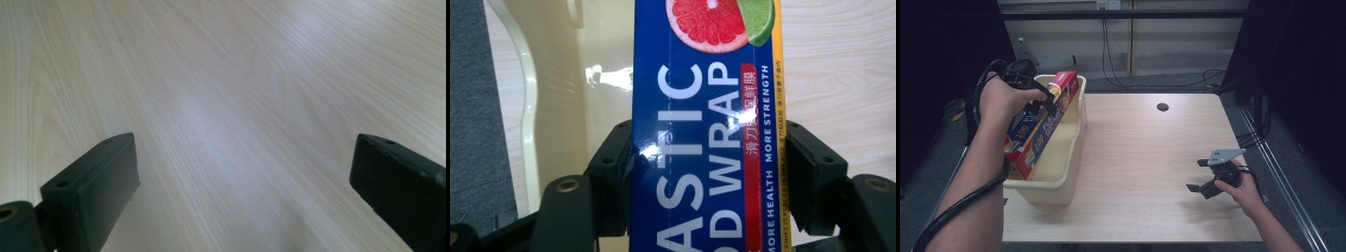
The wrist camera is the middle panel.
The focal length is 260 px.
(1) What's the straight distance from pixel (691, 219) over to the box @ (703, 127)?
A) 3.0 cm
B) 14.2 cm
C) 6.5 cm
D) 1.4 cm
Solution: A
(2) 10 cm: is the box @ (703, 127) farther than that from the camera?
A) No
B) Yes
Solution: A
(3) Quick one: pixel (691, 219) or pixel (630, 4), which is farther out from the camera?
A) pixel (691, 219)
B) pixel (630, 4)
Solution: B
(4) depth of pixel (730, 240)
A) 4.6 cm
B) 8.2 cm
C) 14.8 cm
D) 2.6 cm
Solution: B
(5) Given pixel (455, 162) and pixel (527, 82), return the one closer to the camera.
A) pixel (455, 162)
B) pixel (527, 82)
Solution: B
(6) Guess how far pixel (683, 175) is from the lens.
A) 8.5 cm
B) 13.9 cm
Solution: A
(7) From where this photo was taken, how far away is pixel (842, 149)?
A) 13.0 cm
B) 40.6 cm
C) 22.9 cm
D) 7.3 cm
Solution: B
